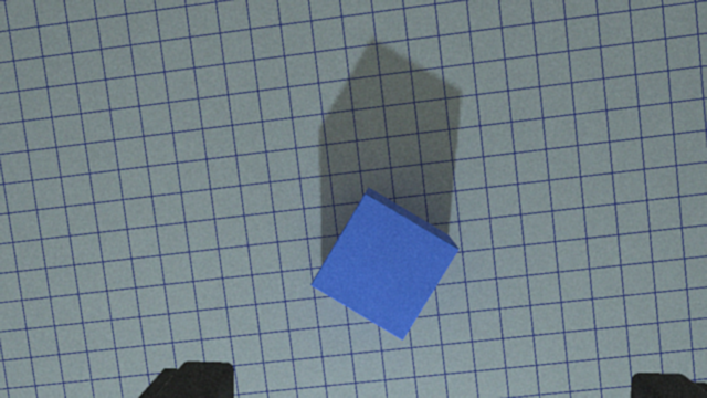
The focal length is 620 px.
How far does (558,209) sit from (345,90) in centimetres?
10.9

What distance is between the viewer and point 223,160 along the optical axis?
282 millimetres

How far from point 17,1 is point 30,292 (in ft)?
0.44

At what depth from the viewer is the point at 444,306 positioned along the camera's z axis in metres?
0.28

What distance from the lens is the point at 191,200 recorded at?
28.4cm

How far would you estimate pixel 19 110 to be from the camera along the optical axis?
0.28m

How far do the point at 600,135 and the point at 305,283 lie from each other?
14.8 centimetres

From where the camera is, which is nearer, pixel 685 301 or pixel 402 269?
pixel 402 269

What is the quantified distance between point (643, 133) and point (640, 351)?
9.8 centimetres

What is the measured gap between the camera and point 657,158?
0.27m

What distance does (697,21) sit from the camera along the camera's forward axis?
266 mm

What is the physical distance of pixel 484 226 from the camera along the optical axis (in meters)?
0.28

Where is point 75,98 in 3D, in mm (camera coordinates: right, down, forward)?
(-128, -46, 283)

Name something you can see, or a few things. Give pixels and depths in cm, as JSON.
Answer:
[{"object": "cube", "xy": [386, 263], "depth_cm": 23.8}]

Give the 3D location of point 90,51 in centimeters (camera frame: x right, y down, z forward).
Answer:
(-12.0, -6.7, 28.1)

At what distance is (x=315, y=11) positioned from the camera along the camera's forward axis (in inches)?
10.82
